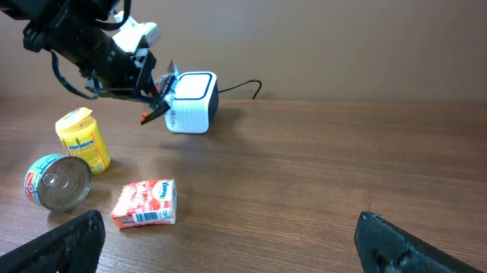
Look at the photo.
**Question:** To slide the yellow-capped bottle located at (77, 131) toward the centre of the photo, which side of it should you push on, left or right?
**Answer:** Left

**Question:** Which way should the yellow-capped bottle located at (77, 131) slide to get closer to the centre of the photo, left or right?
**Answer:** Right

